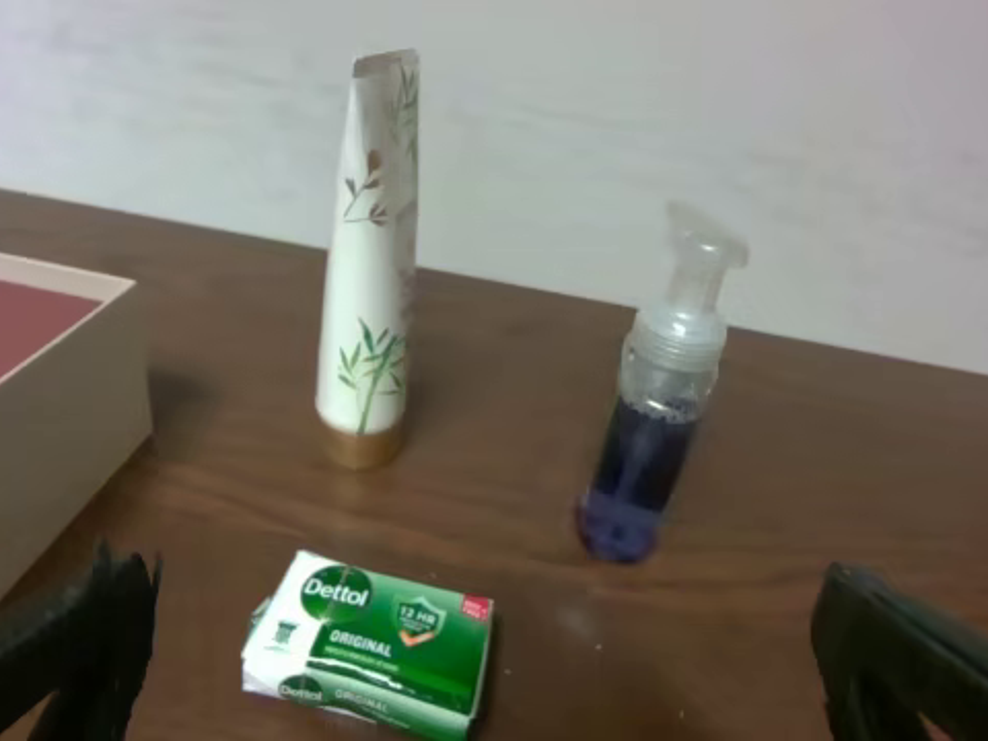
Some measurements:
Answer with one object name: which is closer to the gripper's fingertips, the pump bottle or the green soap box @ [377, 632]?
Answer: The green soap box.
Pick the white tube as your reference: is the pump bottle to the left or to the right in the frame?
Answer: Right.
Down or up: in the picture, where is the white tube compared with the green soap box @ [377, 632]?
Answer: Up.
